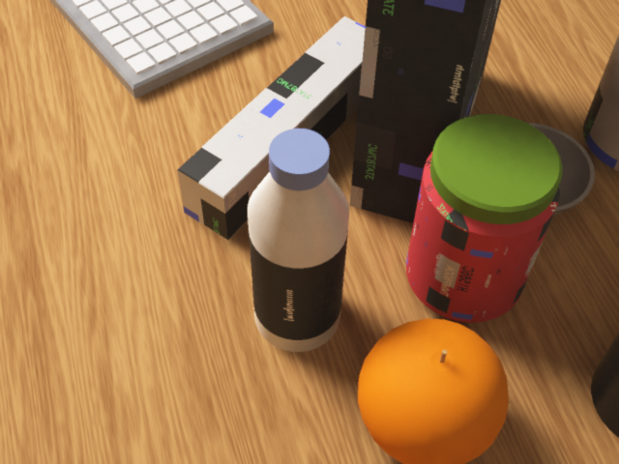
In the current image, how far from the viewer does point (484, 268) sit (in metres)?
0.497

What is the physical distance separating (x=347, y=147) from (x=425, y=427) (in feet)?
0.842

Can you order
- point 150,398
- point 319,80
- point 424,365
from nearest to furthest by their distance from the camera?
point 424,365 < point 150,398 < point 319,80

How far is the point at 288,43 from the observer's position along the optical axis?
70.6cm

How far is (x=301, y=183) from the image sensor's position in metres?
0.425

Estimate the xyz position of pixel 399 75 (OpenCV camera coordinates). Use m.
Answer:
(0.052, -0.089, 0.497)

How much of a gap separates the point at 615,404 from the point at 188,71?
15.58 inches

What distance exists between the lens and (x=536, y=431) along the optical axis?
51.1cm

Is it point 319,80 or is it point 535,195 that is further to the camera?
point 319,80

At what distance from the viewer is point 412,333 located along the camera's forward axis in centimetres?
46.8

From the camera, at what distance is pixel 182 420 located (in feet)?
1.678

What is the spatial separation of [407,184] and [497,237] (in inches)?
4.28

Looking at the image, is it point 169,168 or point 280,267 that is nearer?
point 280,267

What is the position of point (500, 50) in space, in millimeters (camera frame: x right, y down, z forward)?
(155, -147, 704)

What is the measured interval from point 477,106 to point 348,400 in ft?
0.877

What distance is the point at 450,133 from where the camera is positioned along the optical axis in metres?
0.489

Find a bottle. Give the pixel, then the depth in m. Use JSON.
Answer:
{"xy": [298, 244], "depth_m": 0.449}

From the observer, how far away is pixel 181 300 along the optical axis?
0.560m
